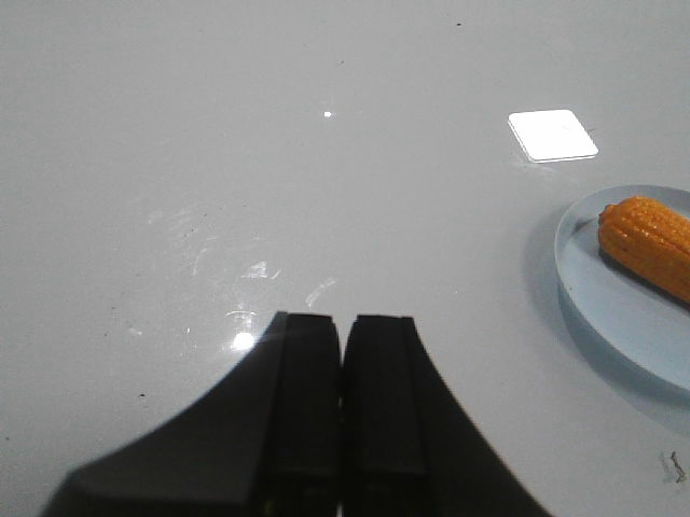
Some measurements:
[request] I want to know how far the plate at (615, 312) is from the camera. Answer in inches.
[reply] ~14.7 in
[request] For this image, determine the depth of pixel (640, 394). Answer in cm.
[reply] ~33.3 cm
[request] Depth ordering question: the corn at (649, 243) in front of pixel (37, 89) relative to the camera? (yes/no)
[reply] yes
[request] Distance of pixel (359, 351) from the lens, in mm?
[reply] ~100 mm
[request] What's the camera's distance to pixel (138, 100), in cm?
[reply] ~52.1 cm
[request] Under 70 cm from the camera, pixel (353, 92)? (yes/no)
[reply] yes
